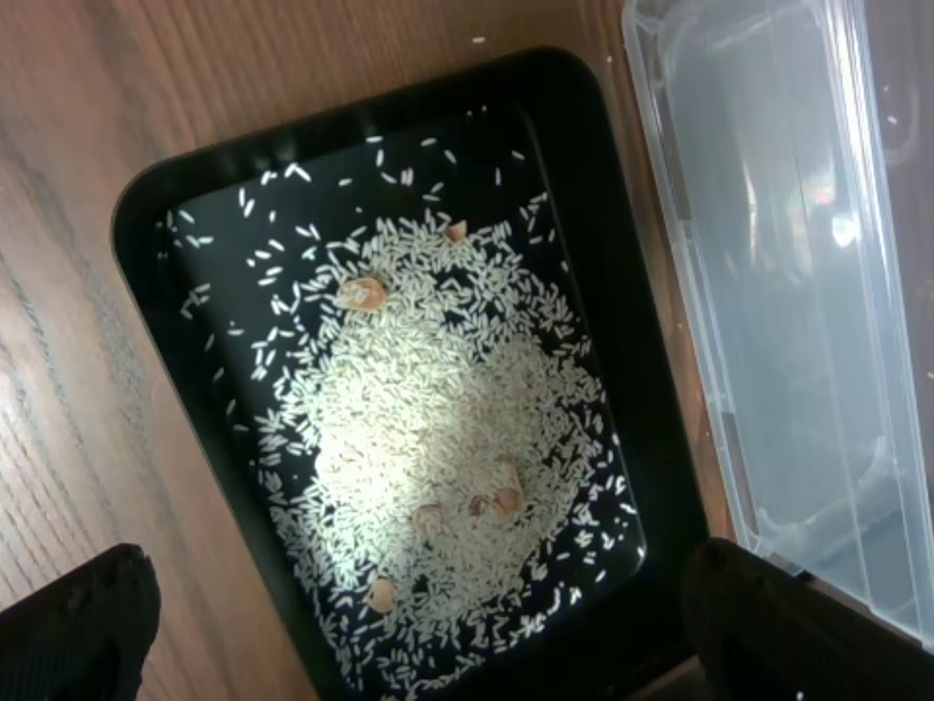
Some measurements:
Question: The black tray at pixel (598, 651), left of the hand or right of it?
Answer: right

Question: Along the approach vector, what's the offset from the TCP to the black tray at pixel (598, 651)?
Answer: 0.151 m

